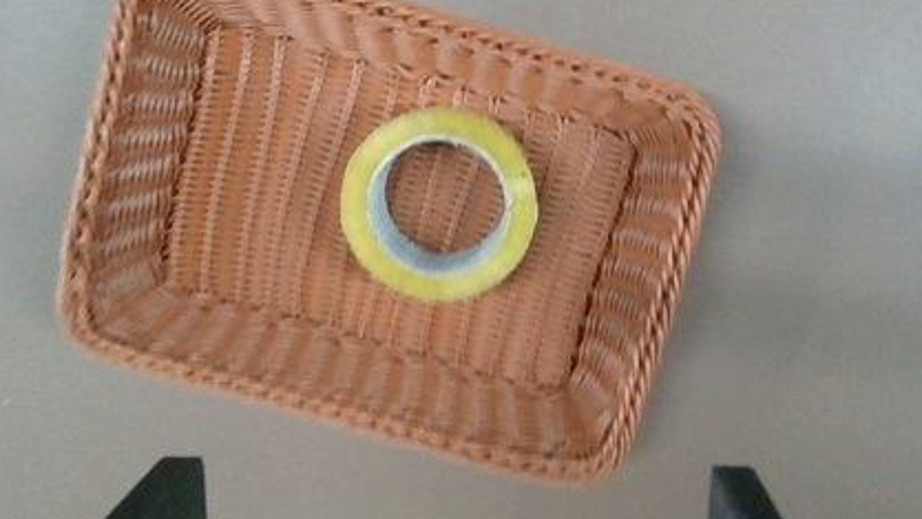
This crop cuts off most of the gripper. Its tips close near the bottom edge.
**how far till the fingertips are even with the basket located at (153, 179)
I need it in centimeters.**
36.2 cm.

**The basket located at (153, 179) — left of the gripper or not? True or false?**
True.

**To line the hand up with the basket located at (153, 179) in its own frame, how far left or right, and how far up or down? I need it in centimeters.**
Left: 21.0 cm; up: 3.6 cm.

